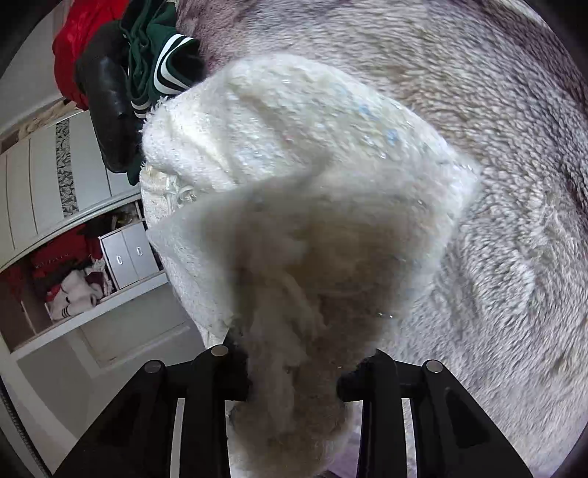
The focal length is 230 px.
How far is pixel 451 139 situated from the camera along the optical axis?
0.062 m

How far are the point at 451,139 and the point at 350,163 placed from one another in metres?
0.043

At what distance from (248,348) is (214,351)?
1.4cm

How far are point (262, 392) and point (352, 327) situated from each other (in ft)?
0.148

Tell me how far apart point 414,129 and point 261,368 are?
0.107m

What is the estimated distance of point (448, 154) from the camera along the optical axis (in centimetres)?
6.3

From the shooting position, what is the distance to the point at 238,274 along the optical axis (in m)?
0.104

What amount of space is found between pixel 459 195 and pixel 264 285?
88 mm

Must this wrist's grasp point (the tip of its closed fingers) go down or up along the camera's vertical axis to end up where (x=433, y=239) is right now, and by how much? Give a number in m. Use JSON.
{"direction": "up", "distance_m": 0.039}

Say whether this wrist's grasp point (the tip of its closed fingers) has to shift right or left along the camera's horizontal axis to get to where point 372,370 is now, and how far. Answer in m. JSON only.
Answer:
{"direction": "right", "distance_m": 0.025}

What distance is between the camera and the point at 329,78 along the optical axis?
0.073 metres

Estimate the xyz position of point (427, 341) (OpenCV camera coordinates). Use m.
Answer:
(0.065, 0.046, 0.091)

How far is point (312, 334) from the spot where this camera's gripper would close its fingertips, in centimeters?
4.3

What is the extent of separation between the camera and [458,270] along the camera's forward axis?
77 mm

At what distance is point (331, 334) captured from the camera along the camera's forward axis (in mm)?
86

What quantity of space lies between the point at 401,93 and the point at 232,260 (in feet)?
0.347

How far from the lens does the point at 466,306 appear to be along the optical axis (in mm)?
78

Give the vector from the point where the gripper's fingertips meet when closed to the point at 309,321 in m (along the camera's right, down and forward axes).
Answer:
(0.005, -0.007, -0.041)

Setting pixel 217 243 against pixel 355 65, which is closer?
pixel 355 65

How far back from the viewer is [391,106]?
2.64 inches

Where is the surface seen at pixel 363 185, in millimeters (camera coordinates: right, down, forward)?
(25, -23, 80)

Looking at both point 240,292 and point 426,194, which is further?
point 240,292

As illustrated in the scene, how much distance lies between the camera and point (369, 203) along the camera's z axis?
0.079m

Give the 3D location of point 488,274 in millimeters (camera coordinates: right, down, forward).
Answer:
(80, 11, 68)

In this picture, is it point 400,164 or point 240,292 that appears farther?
point 240,292
